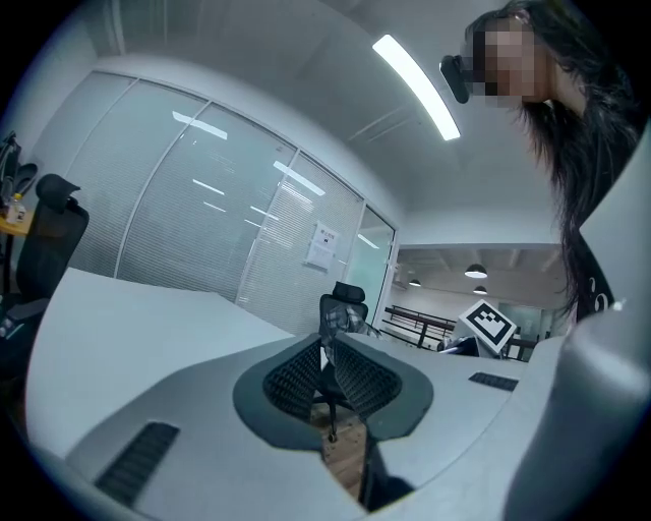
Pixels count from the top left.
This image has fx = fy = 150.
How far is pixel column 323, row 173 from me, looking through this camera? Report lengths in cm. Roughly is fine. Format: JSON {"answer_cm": 163}
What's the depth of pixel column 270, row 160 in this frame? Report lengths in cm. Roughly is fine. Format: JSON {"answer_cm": 127}
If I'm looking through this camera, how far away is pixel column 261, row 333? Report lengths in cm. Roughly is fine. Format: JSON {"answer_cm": 71}
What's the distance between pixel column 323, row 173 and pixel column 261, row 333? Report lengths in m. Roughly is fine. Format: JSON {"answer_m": 1.67}
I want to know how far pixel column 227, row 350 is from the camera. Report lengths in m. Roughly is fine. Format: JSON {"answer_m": 0.44}
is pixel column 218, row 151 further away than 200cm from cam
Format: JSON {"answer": false}
